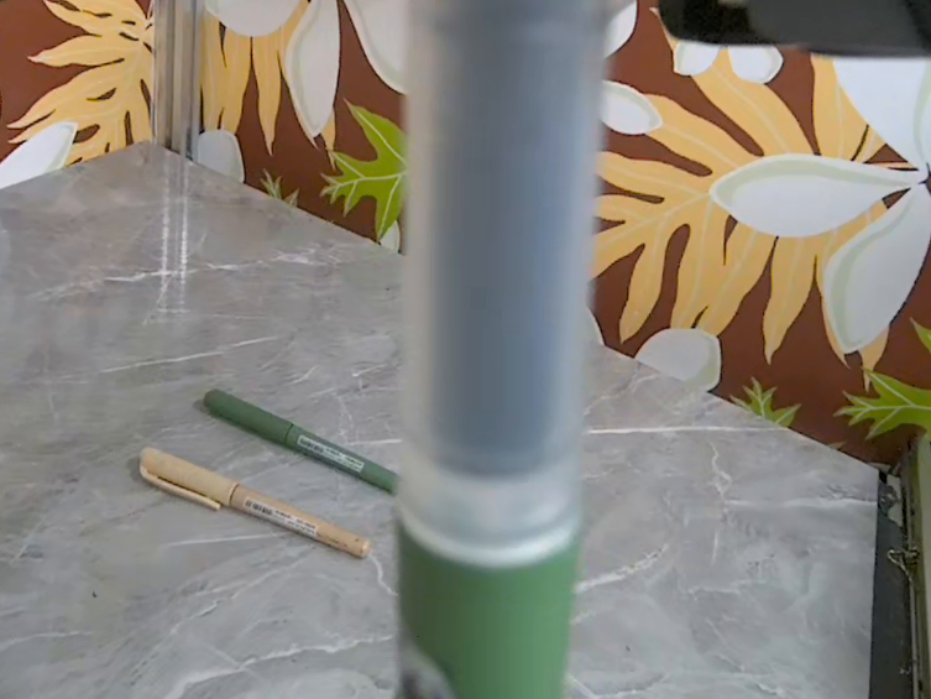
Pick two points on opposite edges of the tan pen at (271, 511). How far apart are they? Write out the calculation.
Actual span ≈ 13.5 cm
Endpoints: (140, 462), (369, 549)
Span in pixels = sqrt((369 - 140)^2 + (549 - 462)^2) = 245 px
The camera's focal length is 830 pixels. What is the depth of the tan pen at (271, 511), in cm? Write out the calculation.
Distance from the camera = focal length * actual span / span in pixels = 830 * 13.5 / 245 = 45.7 cm
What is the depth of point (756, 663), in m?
0.446
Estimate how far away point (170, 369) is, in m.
0.545
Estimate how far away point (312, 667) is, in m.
0.390
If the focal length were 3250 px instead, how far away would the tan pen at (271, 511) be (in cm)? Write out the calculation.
Distance from the camera = focal length * actual span / span in pixels = 3250 * 13.5 / 245 = 179.1 cm
